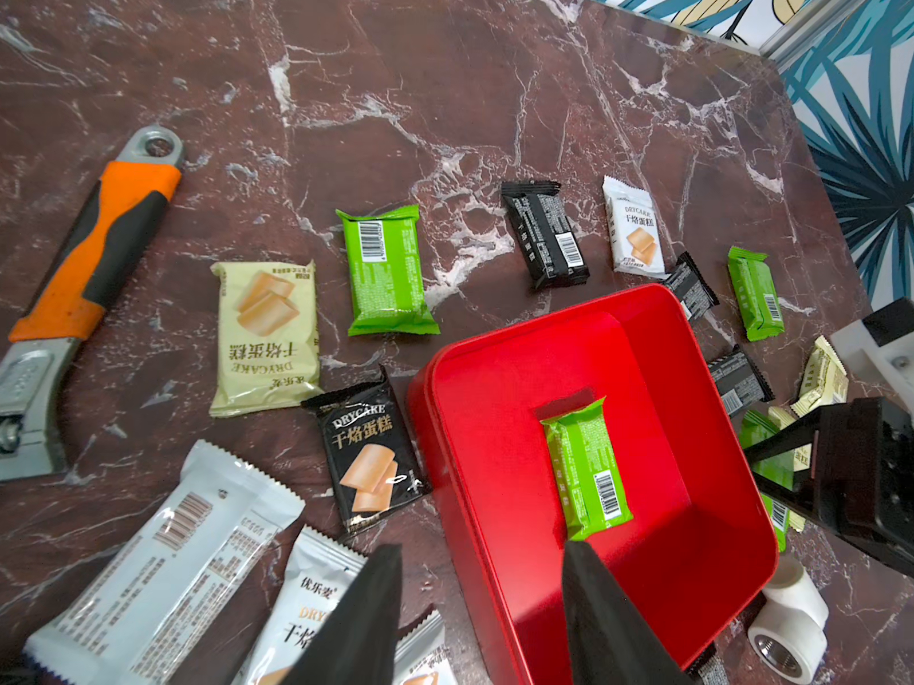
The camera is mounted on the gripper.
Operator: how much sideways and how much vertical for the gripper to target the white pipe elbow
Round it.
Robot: Right 9 inches, down 8 inches
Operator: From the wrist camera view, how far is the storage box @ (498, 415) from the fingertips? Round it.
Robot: 6 inches
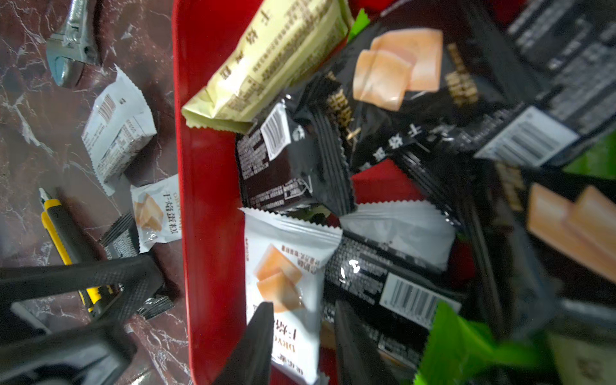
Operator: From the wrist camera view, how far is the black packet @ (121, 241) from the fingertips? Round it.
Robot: 7 inches
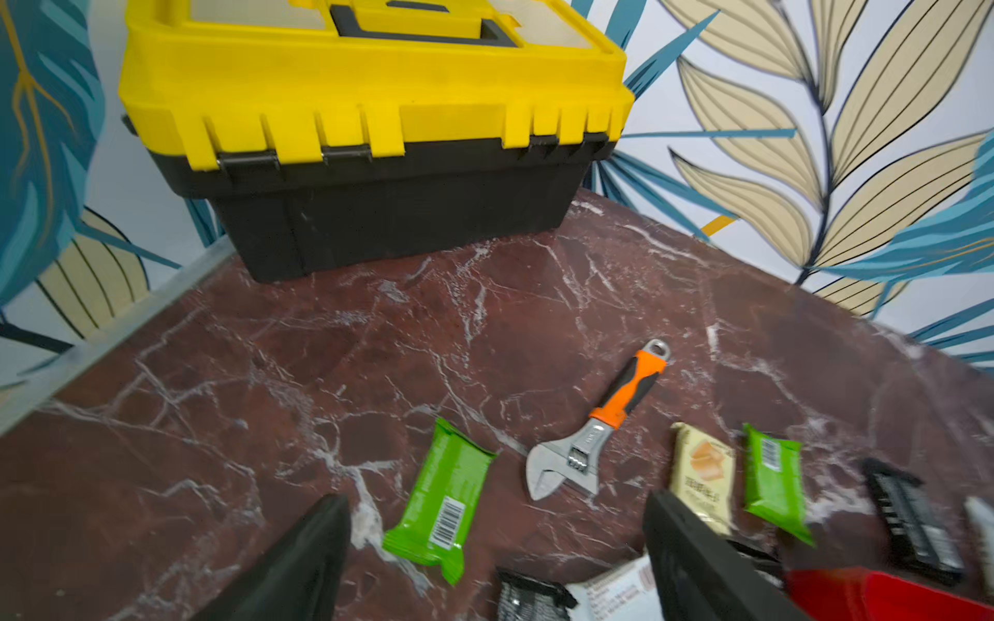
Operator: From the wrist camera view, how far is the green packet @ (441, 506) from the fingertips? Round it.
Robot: 6 inches
